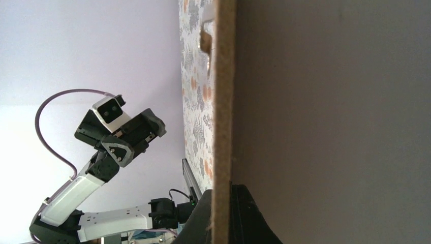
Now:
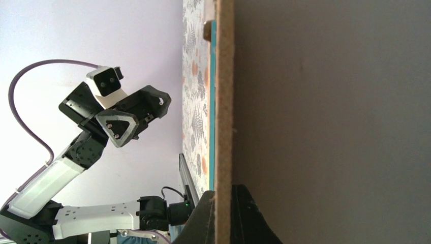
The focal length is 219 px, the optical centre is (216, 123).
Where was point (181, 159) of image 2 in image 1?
[184, 164]
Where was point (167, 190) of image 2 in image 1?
[174, 192]
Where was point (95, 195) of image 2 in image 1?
[107, 201]
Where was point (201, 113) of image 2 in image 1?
[201, 122]
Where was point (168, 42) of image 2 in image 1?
[167, 58]
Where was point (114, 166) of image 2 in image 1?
[123, 174]
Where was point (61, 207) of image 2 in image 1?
[82, 213]
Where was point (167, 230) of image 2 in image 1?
[176, 227]
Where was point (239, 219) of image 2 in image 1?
on the gripper
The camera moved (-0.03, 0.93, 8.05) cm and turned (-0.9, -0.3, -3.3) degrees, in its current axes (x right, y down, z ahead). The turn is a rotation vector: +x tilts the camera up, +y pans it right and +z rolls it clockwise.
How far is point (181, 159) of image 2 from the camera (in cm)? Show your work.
In image 1: (184, 164)
Lens distortion: small
With the camera's turn undone = (184, 164) rotated by (0.9, 0.3, 3.3) degrees = (183, 159)
Parallax in x = 183 - 181 = 2 px, too small to triangulate
Depth by eye ≈ 87.1 cm
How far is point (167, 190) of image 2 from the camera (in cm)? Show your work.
In image 1: (174, 192)
Lens distortion: small
With the camera's turn undone = (174, 192) rotated by (0.9, 0.3, 3.3) degrees = (172, 186)
Parallax in x = 172 - 167 = 5 px, too small to triangulate
Depth by eye ≈ 92.5 cm
